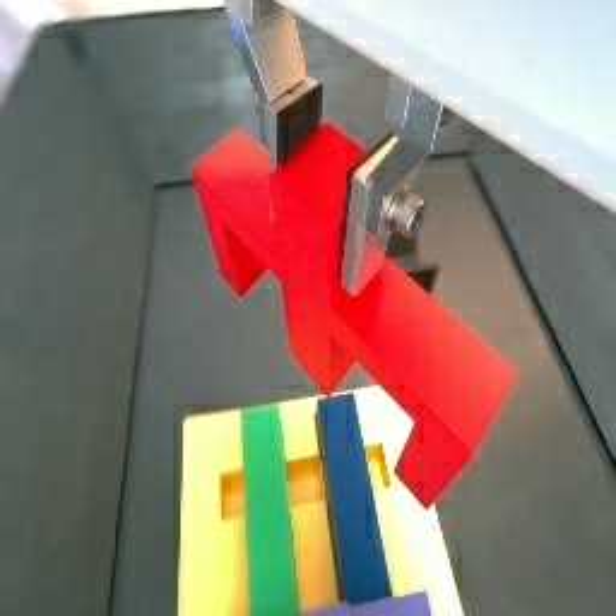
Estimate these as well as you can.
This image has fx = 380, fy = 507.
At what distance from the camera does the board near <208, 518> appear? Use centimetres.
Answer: roughly 33.7 cm
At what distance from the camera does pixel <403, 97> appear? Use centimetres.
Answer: roughly 10.6 cm
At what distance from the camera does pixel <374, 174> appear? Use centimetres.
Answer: roughly 11.8 cm
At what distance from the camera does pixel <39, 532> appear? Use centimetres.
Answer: roughly 32.7 cm
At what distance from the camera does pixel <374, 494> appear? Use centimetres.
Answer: roughly 34.7 cm
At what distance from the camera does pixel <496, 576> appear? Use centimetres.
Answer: roughly 36.3 cm
